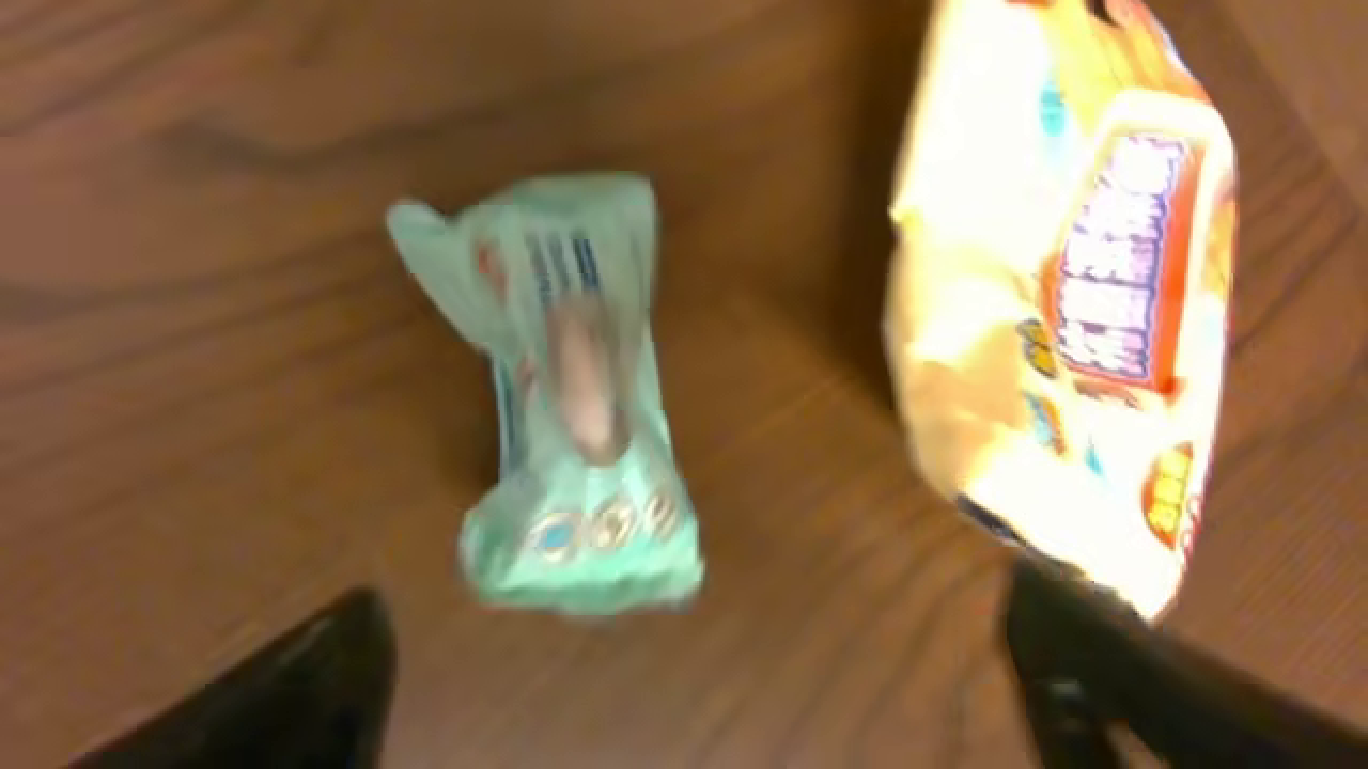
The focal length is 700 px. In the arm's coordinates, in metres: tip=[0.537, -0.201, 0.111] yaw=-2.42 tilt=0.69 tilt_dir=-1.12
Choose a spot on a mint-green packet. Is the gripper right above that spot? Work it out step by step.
Mint-green packet: pixel (573, 406)
Going straight down, the gripper lands at: (594, 584)
Gap right in the picture ≈ -0.011 m
Gap up in the picture ≈ 0.043 m
Picture right, in the arm's axes = (cos(yaw), sin(yaw)) = (cos(-2.42), sin(-2.42)) = (-0.751, -0.661)
Picture up, in the arm's axes = (-sin(yaw), cos(yaw)) = (0.661, -0.751)
Move = gap right · picture right + gap up · picture up = -0.011 · (-0.751, -0.661) + 0.043 · (0.661, -0.751) = (0.037, -0.025) m
New position = tip + move = (0.537, -0.201) + (0.037, -0.025) = (0.574, -0.226) m
Length of the move = √(0.037² + (-0.025)²) = 0.045 m
Lined up (within 0.02 m)? 0.045 ≥ 0.02, so no
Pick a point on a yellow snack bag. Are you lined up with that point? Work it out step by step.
Yellow snack bag: pixel (1080, 321)
Going straight down, the gripper lands at: (594, 584)
Gap right in the picture ≈ 0.138 m
Gap up in the picture ≈ 0.077 m
Picture right, in the arm's axes = (cos(yaw), sin(yaw)) = (cos(-2.42), sin(-2.42)) = (-0.751, -0.661)
Picture up, in the arm's axes = (-sin(yaw), cos(yaw)) = (0.661, -0.751)
Move = gap right · picture right + gap up · picture up = 0.138 · (-0.751, -0.661) + 0.077 · (0.661, -0.751) = (-0.053, -0.149) m
New position = tip + move = (0.537, -0.201) + (-0.053, -0.149) = (0.484, -0.350) m
Length of the move = √((-0.053)² + (-0.149)²) = 0.158 m
Lined up (within 0.02 m)? 0.158 ≥ 0.02, so no
